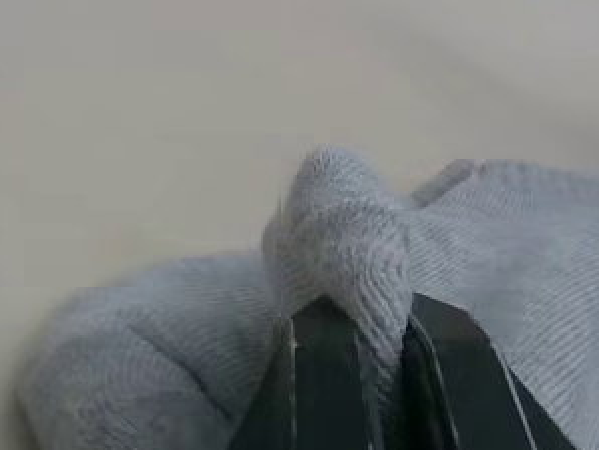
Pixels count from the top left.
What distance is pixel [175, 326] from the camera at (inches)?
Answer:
4.4 in
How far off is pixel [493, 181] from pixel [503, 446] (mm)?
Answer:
135 mm
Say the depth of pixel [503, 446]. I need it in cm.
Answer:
6.5 cm
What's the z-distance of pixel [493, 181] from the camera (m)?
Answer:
0.194 m
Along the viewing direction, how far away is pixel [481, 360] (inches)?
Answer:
2.9 in
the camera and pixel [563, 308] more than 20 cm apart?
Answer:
no
